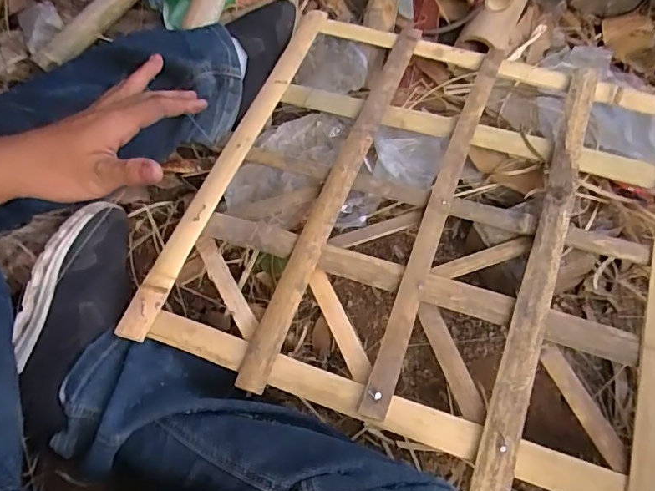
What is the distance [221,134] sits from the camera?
682 millimetres

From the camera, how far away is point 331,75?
782 millimetres

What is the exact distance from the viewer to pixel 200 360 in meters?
0.551

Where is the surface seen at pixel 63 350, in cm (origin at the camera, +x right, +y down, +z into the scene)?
(-26.2, 10.4, 52.2)

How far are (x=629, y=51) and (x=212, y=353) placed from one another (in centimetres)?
84.3

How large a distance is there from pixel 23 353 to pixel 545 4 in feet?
3.078

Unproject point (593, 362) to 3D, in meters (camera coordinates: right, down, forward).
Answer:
(0.285, 0.126, 0.554)

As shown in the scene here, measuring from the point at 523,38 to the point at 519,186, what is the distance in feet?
1.193

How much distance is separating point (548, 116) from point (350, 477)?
582 mm

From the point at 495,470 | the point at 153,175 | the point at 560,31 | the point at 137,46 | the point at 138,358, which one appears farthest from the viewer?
the point at 560,31

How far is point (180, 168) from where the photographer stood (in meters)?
0.691

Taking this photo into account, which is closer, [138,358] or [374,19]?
[138,358]

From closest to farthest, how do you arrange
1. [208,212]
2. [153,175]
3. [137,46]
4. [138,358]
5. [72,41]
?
[153,175] < [138,358] < [208,212] < [137,46] < [72,41]

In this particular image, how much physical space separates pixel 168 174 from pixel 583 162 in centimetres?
52.1

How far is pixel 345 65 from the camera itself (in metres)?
0.771

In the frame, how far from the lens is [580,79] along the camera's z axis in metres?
0.670

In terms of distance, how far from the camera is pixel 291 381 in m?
0.495

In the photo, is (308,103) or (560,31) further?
(560,31)

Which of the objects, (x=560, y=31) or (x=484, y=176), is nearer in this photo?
(x=484, y=176)

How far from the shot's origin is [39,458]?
1.697 feet

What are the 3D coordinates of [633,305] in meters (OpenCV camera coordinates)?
(0.353, 0.069, 0.596)

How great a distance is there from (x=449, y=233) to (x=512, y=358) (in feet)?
0.691

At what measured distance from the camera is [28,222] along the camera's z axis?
2.108 ft
